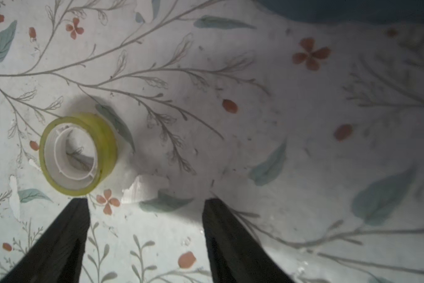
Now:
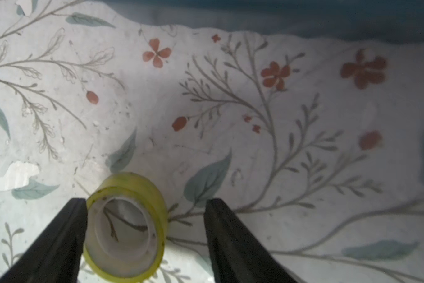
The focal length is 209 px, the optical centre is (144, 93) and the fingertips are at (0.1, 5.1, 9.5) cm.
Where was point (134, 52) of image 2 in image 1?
[282, 54]
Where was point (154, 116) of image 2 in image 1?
[310, 125]
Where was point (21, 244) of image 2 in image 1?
[152, 257]
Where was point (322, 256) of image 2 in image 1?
out of view
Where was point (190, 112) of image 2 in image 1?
[357, 119]
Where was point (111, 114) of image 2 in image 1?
[253, 124]
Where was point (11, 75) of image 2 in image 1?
[132, 86]
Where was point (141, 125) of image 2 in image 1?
[293, 135]
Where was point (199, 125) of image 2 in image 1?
[370, 133]
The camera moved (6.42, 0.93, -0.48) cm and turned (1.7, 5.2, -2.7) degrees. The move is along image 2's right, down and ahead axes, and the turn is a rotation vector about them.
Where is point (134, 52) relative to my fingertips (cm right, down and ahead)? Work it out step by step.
Same point in image 1: (282, 54)
Lens distortion: small
Corrected for the turn = (282, 54) rotated by (-1.7, -5.2, 2.7) degrees = (257, 68)
Parallax in x = 257 - 134 = 123 px
Pixels from centre = 257 - 144 = 113 px
Depth = (focal length · move right - pixels from centre · move ahead) / parallax = (209 · 6.42 - 113 · (-0.48)) / 123 = (1341.78 - (-54.24)) / 123 = 1396.02 / 123 = 11.3 cm
Right of the camera = (x - centre x) · depth / focal length = (134 - 144) · 11.3 / 209 = -0.5 cm
Down from the camera = (y - centre y) · depth / focal length = (52 - 93) · 11.3 / 209 = -2.2 cm
Offset = (right, down, depth) - fingertips = (-0.5, -2.2, 11.3) - (0.1, 5.1, 9.5) = (-0.6, -7.3, 1.8) cm
Between the fingers? no
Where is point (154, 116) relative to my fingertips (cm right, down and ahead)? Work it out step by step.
Same point in image 1: (310, 125)
Lens distortion: small
Corrected for the turn = (310, 125) rotated by (-1.7, -5.2, 2.7) degrees = (280, 136)
Parallax in x = 280 - 154 = 126 px
Pixels from centre = 280 - 144 = 136 px
Depth = (focal length · move right - pixels from centre · move ahead) / parallax = (209 · 6.42 - 136 · (-0.48)) / 126 = (1341.78 - (-65.28)) / 126 = 1407.06 / 126 = 11.2 cm
Right of the camera = (x - centre x) · depth / focal length = (154 - 144) · 11.2 / 209 = 0.5 cm
Down from the camera = (y - centre y) · depth / focal length = (116 - 93) · 11.2 / 209 = 1.2 cm
Offset = (right, down, depth) - fingertips = (0.5, 1.2, 11.2) - (0.1, 5.1, 9.5) = (0.4, -3.9, 1.7) cm
Between the fingers? no
